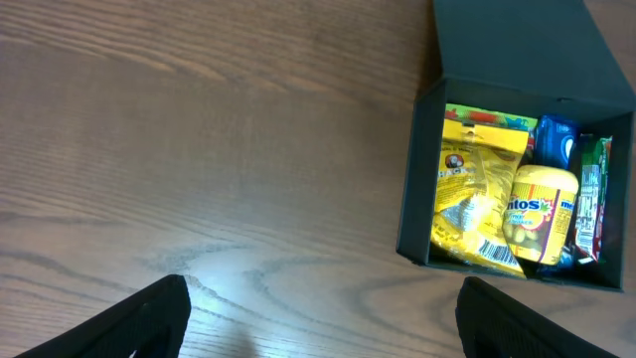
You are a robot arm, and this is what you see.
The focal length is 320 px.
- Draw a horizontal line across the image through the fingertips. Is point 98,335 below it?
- yes
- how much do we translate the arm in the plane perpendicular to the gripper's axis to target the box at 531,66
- right: 0.214m, up: 0.032m
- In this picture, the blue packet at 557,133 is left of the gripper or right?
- right
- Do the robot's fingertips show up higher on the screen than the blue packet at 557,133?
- no
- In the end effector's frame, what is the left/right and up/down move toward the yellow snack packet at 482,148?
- right: 0.171m, down: 0.048m
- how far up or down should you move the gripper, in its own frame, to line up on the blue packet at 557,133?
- down: 0.038m
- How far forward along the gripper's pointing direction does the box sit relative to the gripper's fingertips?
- 0.272m
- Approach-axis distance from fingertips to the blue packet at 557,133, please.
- 0.269m
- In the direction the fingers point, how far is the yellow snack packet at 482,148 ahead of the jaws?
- 0.249m
